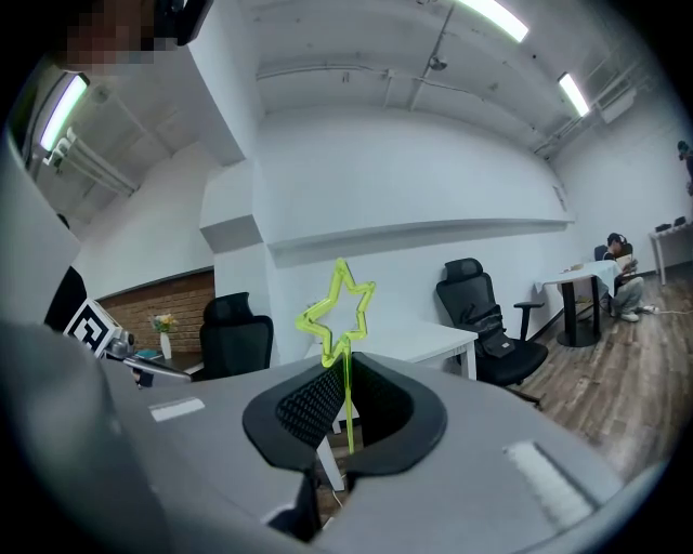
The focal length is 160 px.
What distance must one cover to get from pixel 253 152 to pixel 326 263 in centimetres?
123.3

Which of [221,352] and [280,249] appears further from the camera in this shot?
[280,249]

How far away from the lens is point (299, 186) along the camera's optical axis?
114.0 cm

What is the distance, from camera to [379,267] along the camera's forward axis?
123.8 cm

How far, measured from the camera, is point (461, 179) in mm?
1283

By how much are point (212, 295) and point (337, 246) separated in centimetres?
109.1

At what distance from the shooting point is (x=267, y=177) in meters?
1.140

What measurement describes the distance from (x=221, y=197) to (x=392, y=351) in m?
1.416

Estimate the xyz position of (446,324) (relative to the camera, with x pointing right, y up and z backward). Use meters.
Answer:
(0.809, -0.412, -1.193)

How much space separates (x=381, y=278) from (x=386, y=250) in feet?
0.751

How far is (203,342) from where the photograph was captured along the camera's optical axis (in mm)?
732

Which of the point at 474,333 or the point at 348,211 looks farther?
the point at 348,211

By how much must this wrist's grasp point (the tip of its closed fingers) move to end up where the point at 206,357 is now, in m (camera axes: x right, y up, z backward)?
(-0.811, -0.432, -0.602)

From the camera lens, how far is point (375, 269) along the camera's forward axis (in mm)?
1233

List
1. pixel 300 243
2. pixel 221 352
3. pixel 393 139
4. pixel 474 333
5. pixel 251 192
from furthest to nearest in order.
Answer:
pixel 393 139, pixel 300 243, pixel 251 192, pixel 221 352, pixel 474 333

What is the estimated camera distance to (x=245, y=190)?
36.14 inches

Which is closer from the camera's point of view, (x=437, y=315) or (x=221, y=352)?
(x=221, y=352)

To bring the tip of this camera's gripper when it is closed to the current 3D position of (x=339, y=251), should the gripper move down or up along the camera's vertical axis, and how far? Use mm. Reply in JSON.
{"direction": "up", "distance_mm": 224}

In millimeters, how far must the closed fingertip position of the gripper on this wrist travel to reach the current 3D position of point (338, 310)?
1081

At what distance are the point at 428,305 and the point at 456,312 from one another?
22.1 cm

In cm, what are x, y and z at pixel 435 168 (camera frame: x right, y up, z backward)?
(83.0, 99.8, -127.8)

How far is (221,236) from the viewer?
938 mm

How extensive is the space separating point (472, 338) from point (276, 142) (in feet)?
6.708

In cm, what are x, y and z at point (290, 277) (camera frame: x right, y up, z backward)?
(-42.8, -2.8, -118.8)

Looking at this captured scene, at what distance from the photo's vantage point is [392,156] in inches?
49.57

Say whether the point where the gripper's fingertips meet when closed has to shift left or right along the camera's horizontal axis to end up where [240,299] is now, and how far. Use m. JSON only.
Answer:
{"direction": "left", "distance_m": 0.577}

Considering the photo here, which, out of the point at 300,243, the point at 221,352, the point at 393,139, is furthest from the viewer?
the point at 393,139
